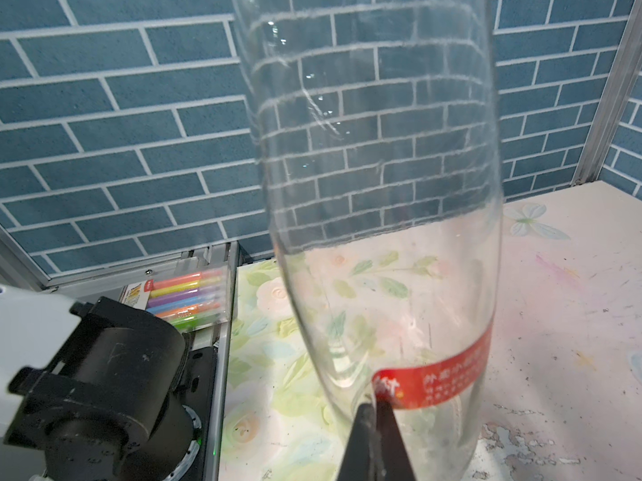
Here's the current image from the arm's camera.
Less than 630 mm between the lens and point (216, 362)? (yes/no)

yes

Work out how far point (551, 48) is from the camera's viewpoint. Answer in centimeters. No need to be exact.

approximately 46 cm

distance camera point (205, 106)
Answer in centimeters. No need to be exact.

approximately 43 cm

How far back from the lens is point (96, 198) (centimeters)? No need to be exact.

approximately 48 cm

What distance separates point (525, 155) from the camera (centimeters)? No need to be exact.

approximately 56 cm

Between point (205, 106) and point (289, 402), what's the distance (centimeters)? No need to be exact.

approximately 36 cm

